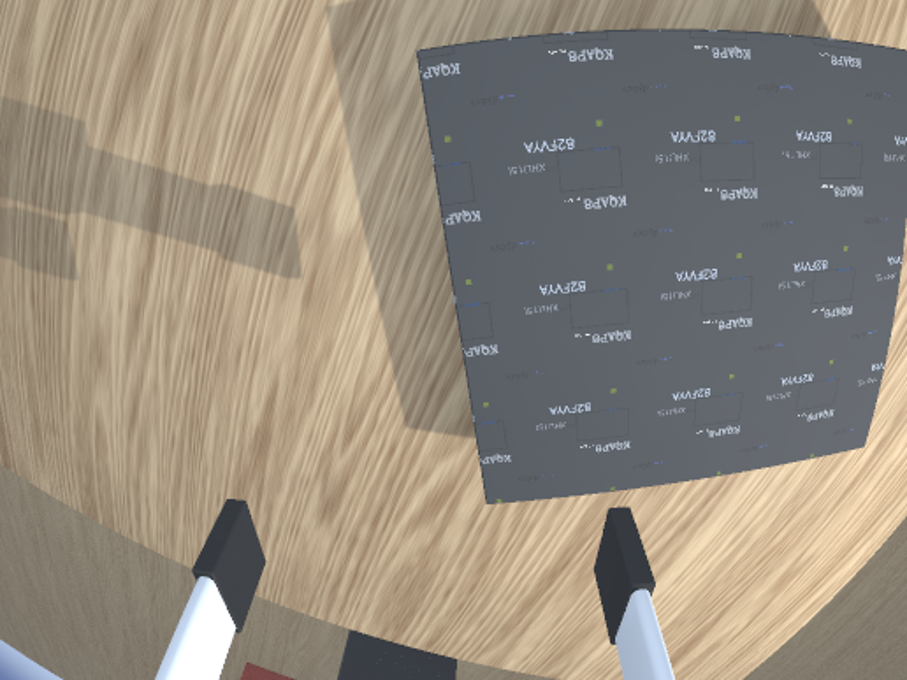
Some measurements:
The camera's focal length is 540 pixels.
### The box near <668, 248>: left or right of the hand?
right

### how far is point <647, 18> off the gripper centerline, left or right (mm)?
right 89 millimeters

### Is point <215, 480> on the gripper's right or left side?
left

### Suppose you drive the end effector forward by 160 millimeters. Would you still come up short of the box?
no

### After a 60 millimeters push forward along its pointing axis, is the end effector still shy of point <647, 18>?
yes

